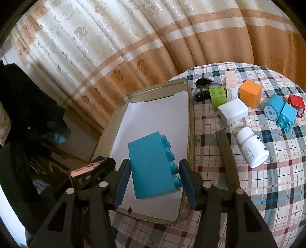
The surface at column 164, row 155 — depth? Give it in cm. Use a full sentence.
The camera sees the surface at column 164, row 155 at a depth of 10.7 centimeters.

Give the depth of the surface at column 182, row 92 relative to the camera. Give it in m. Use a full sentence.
Looking through the camera, the surface at column 182, row 92 is about 0.284 meters away.

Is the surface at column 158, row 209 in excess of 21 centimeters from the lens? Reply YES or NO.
NO

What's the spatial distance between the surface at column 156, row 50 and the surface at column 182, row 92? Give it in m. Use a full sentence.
The 3D distance between the surface at column 156, row 50 and the surface at column 182, row 92 comes to 0.241 meters.

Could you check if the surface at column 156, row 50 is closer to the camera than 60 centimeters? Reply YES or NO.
YES

